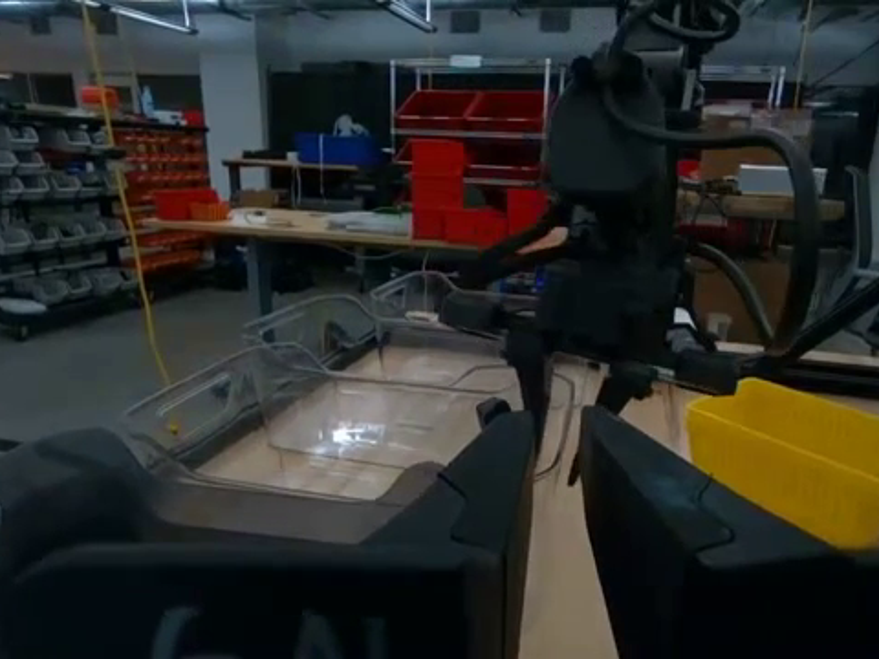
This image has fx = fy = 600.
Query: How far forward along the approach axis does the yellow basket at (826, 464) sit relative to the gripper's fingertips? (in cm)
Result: 24.5
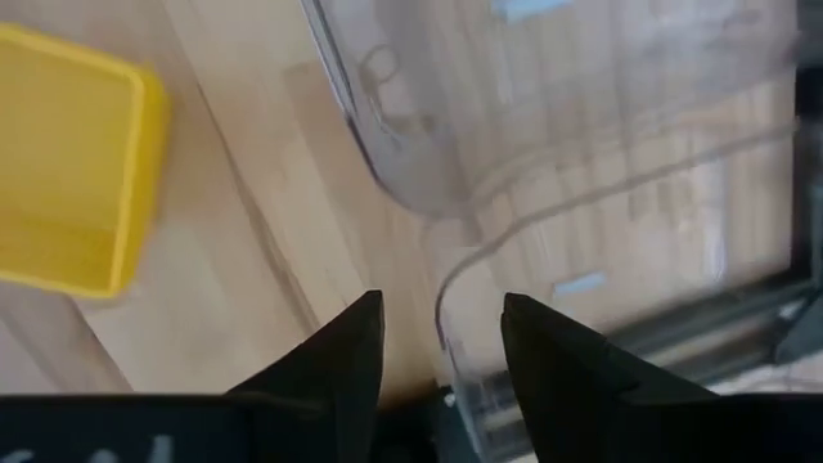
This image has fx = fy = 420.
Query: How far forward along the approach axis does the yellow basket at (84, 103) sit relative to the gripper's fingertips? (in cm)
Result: 15.1
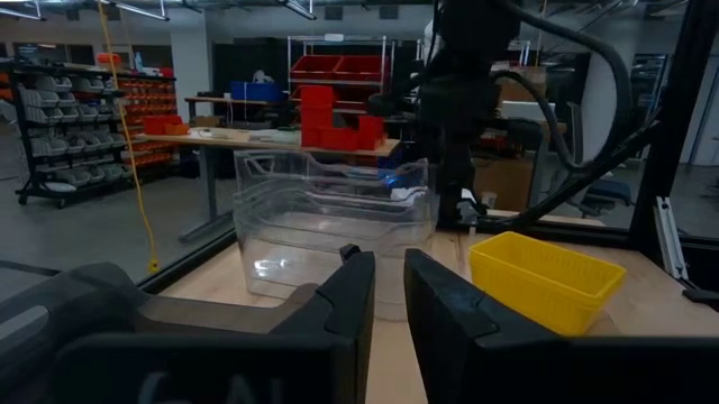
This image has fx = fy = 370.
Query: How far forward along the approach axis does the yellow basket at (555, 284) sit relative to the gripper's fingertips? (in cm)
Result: 24.4
